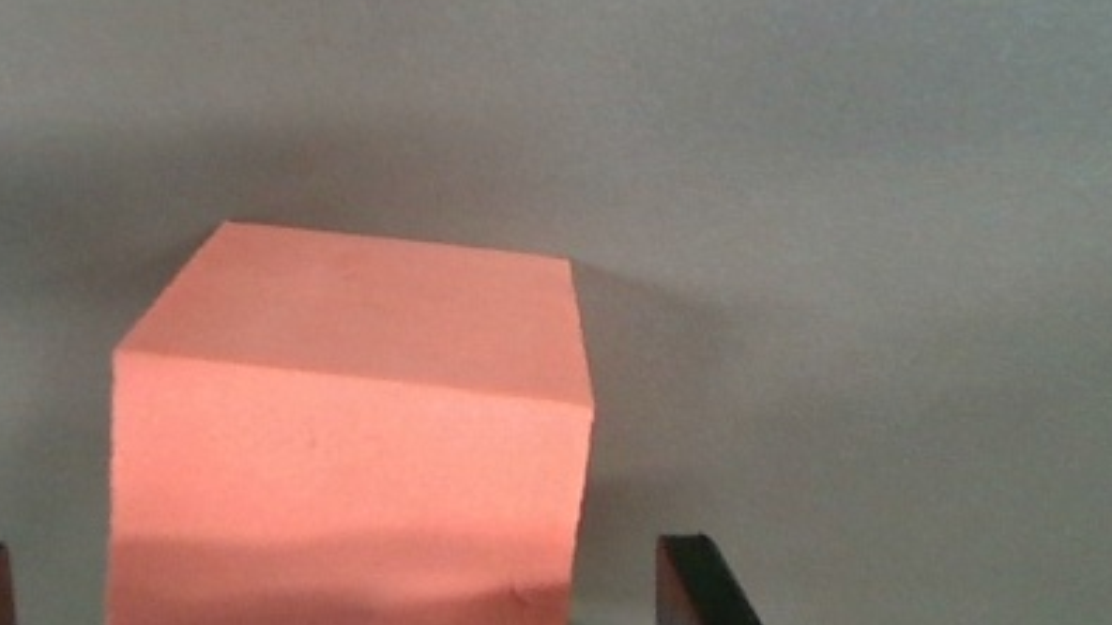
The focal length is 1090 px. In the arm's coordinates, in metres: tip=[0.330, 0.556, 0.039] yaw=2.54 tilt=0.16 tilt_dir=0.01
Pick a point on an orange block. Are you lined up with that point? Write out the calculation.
Orange block: at (353, 505)
Going straight down, the gripper lands at: (340, 552)
Offset right in the picture ≈ 0.008 m
Offset up in the picture ≈ 0.026 m
Picture right, in the arm's axes = (cos(yaw), sin(yaw)) = (cos(2.54), sin(2.54)) = (-0.824, 0.566)
Picture up, in the arm's axes = (-sin(yaw), cos(yaw)) = (-0.566, -0.824)
Move = offset right * picture right + offset up * picture up = 0.008 * (-0.824, 0.566) + 0.026 * (-0.566, -0.824) = (-0.021, -0.017) m
Goal = tip + move = (0.330, 0.556) + (-0.021, -0.017) = (0.309, 0.539) m
Length of the move = sqrt((-0.021)^2 + (-0.017)^2) = 0.027 m
Lined up (within 0.02 m)? 0.027 >= 0.02, so no
